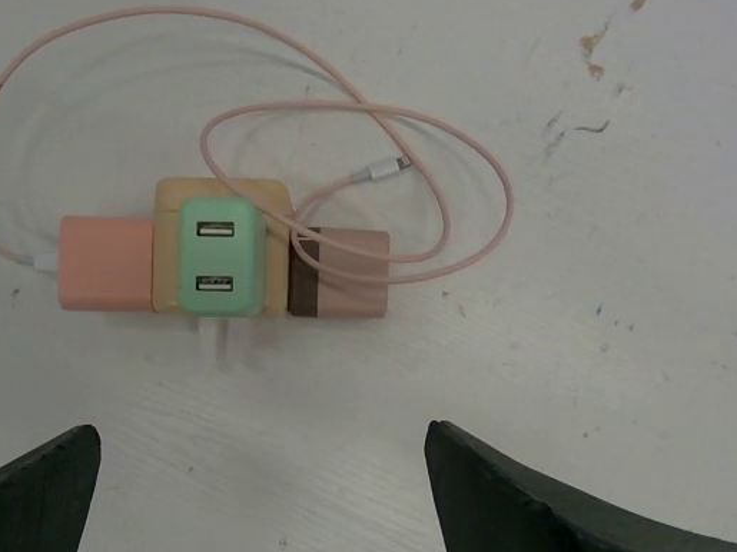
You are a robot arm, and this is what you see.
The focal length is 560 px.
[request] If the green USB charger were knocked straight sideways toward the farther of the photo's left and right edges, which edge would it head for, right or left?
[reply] right
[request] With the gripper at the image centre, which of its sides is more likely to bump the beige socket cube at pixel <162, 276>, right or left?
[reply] left
